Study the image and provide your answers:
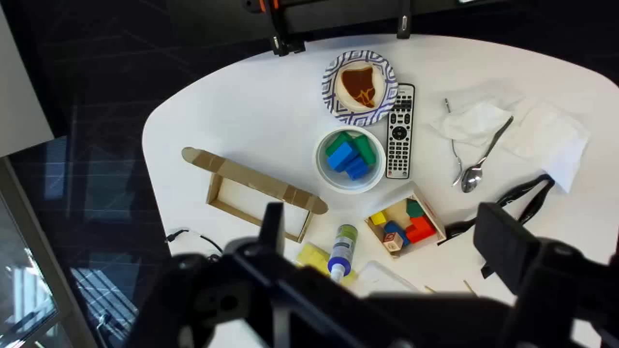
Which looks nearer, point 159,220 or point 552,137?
point 552,137

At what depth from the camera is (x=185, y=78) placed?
1670mm

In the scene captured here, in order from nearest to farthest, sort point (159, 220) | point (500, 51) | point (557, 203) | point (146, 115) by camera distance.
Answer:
point (500, 51)
point (557, 203)
point (146, 115)
point (159, 220)

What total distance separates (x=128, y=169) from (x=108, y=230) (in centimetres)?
50.4

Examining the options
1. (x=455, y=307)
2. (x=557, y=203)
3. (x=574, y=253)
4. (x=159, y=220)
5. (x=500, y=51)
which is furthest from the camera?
(x=159, y=220)

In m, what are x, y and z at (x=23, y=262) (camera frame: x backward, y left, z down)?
(-2.378, 1.928, 0.584)

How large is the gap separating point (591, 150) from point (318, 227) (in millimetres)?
595

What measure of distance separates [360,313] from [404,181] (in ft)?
2.445

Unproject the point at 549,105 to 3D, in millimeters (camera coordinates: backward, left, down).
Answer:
(-677, -453, -135)

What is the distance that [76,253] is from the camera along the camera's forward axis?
2.357 m

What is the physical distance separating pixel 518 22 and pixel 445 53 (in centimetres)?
90.5

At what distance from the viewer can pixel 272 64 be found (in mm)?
762

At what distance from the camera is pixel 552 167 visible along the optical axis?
2.351ft

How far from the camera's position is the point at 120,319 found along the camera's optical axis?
2.516 m

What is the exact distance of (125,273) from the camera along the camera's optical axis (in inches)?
91.08

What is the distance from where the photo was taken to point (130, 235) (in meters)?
2.164

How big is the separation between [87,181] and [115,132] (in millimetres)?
423

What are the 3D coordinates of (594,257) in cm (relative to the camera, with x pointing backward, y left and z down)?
(-77.8, -62.0, 18.0)

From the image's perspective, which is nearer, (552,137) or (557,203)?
(552,137)

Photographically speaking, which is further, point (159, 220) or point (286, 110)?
point (159, 220)

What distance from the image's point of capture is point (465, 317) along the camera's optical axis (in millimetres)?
88

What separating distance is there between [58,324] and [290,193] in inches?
106.69

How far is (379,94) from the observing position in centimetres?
71.6
